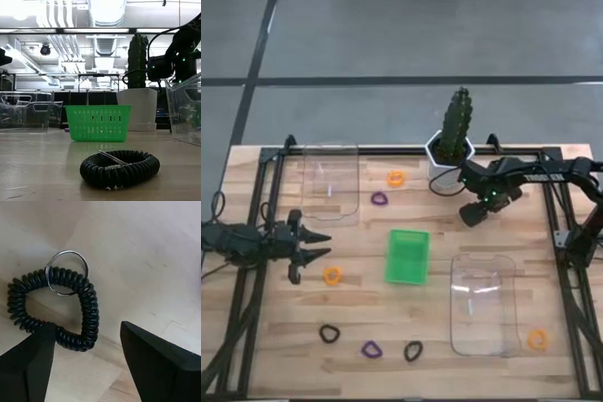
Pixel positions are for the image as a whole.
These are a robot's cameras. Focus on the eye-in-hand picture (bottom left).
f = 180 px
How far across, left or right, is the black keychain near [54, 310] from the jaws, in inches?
0.9 inches left.
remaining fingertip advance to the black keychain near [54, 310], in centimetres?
0.7 centimetres.
